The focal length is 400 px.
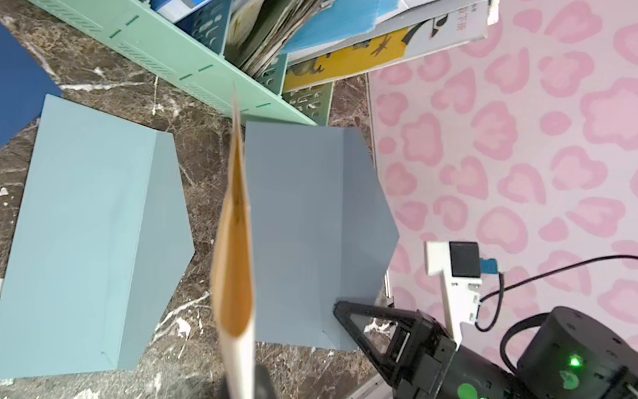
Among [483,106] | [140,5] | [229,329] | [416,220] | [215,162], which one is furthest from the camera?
[416,220]

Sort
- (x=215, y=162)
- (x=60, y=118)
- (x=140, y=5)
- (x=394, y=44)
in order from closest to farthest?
(x=140, y=5)
(x=60, y=118)
(x=394, y=44)
(x=215, y=162)

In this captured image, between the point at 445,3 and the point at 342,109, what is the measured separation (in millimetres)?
292

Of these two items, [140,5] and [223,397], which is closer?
[223,397]

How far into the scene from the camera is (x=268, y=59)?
38.4cm

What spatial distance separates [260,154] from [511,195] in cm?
45.0

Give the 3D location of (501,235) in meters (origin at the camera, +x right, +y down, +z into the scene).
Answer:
(0.285, 0.049, 0.723)

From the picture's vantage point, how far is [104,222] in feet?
1.156

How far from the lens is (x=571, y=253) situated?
0.673m

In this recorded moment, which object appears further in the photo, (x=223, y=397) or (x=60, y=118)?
(x=60, y=118)

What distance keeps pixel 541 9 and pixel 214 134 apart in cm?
51.8

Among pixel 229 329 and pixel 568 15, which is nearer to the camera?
pixel 229 329

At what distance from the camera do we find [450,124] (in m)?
0.740

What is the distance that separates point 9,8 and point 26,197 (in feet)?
0.494

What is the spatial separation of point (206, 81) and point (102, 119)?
108 millimetres

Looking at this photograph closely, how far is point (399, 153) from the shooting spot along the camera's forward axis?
803mm

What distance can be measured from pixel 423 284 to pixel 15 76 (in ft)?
2.382

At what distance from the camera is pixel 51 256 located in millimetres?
317

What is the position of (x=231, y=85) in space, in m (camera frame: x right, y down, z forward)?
(-0.091, -0.109, 0.393)

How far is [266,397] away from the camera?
0.264 feet

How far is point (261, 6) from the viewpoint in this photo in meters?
0.355

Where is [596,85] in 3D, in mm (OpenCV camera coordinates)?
(372, -152, 617)

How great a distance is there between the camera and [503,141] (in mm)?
698
